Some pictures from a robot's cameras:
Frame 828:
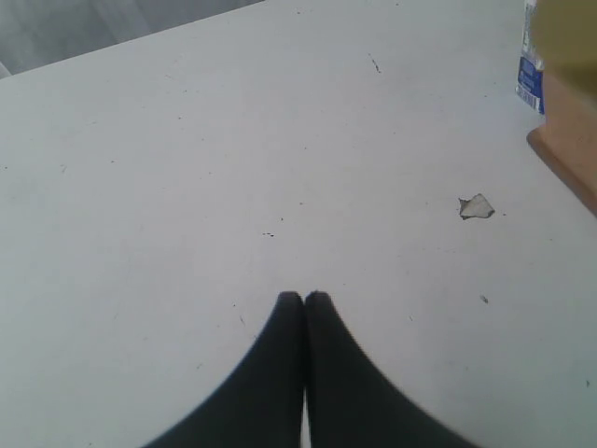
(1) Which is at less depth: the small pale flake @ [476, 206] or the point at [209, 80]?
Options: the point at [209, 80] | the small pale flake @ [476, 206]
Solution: the small pale flake @ [476, 206]
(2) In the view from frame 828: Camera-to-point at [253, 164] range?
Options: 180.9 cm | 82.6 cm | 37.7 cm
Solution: 37.7 cm
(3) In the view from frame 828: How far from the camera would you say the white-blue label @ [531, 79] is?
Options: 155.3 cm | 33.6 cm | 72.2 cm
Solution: 33.6 cm
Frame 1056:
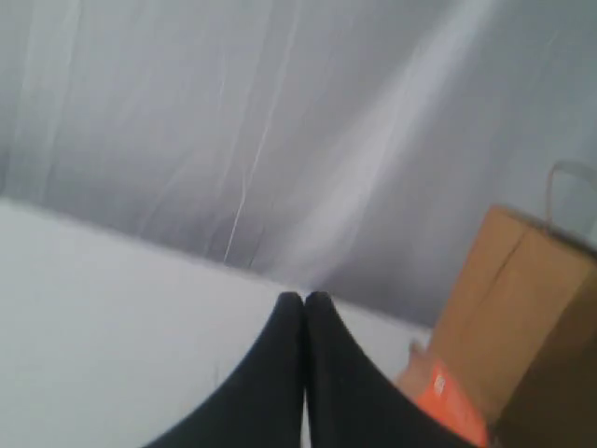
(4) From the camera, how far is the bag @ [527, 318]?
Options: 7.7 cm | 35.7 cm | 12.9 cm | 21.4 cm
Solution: 35.7 cm
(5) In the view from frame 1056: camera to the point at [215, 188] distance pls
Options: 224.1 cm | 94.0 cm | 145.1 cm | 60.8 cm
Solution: 60.8 cm
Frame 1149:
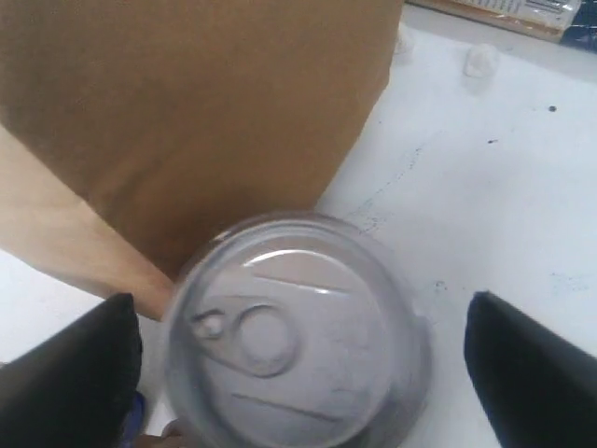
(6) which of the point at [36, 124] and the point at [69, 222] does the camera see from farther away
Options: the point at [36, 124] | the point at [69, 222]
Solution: the point at [69, 222]
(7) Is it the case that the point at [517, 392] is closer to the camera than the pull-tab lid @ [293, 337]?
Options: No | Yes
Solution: Yes
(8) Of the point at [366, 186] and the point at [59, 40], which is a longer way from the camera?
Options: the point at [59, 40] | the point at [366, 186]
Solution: the point at [366, 186]
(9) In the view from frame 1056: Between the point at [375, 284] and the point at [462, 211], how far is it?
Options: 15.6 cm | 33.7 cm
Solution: 15.6 cm
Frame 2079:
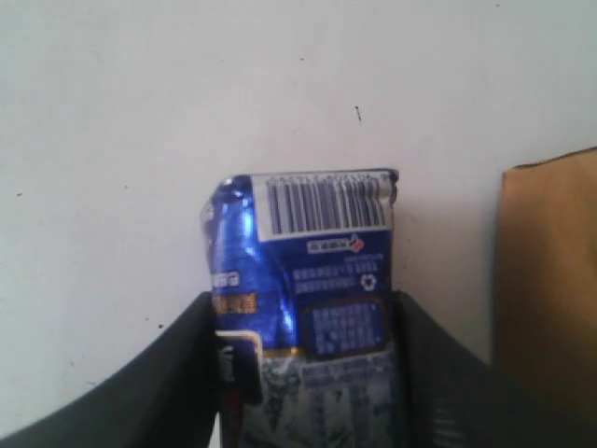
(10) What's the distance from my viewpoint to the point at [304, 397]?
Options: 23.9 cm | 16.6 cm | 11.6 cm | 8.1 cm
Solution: 8.1 cm
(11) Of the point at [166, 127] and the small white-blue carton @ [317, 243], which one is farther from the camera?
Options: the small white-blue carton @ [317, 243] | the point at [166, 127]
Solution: the point at [166, 127]
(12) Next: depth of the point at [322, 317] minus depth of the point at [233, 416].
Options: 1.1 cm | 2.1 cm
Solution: 2.1 cm
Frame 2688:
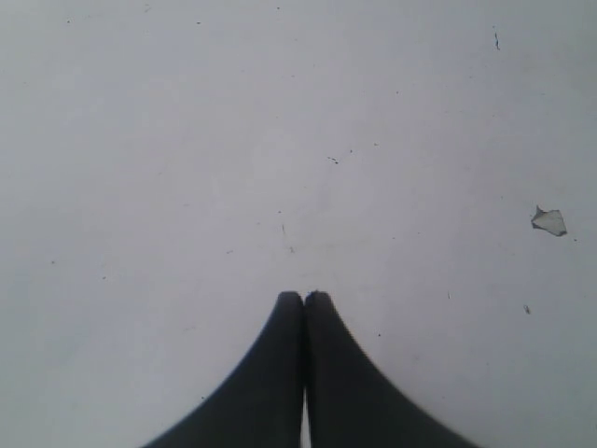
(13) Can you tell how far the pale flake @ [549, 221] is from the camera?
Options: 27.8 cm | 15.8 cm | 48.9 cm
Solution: 27.8 cm
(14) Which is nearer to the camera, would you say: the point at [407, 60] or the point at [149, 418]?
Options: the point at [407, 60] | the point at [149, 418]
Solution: the point at [149, 418]
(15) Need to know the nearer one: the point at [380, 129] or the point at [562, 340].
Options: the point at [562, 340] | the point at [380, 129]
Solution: the point at [562, 340]
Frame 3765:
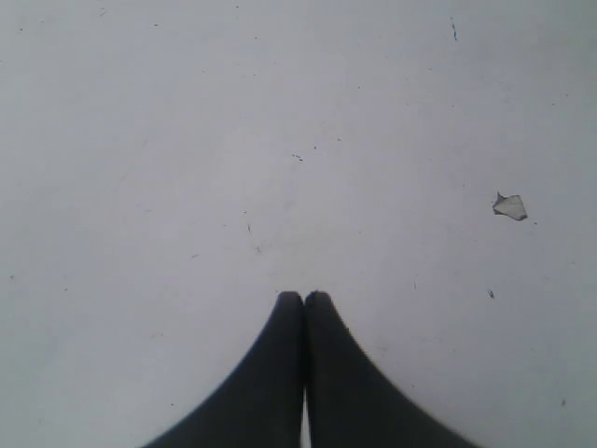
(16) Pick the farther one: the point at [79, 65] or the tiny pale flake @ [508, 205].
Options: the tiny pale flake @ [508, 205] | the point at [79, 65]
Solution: the point at [79, 65]
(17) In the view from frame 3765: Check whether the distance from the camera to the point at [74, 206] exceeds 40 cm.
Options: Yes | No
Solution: No
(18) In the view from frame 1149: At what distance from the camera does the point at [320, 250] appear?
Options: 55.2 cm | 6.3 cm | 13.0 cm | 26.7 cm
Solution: 13.0 cm
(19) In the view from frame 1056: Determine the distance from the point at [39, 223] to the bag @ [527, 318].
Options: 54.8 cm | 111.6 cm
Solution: 54.8 cm
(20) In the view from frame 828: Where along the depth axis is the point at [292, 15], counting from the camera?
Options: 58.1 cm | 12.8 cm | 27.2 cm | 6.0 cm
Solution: 58.1 cm
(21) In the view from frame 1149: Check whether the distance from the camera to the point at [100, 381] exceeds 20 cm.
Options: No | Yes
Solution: No
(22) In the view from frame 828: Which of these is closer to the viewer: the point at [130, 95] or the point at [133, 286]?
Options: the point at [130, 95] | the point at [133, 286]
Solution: the point at [133, 286]
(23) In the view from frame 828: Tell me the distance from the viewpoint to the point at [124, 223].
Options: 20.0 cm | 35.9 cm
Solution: 35.9 cm
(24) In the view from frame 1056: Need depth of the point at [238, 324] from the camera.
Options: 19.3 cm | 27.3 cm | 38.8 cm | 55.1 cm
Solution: 55.1 cm
